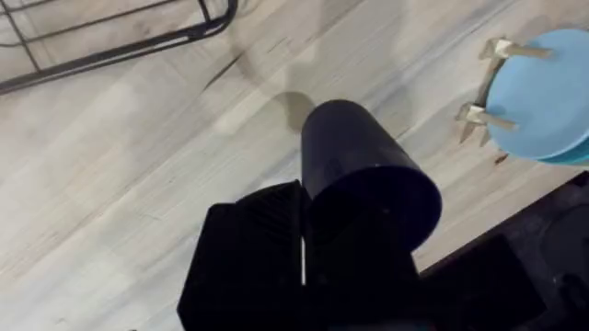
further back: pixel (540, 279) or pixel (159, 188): pixel (540, 279)
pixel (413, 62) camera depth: 0.35 meters
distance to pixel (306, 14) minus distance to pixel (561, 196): -1.25 meters
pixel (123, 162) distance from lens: 0.37 meters
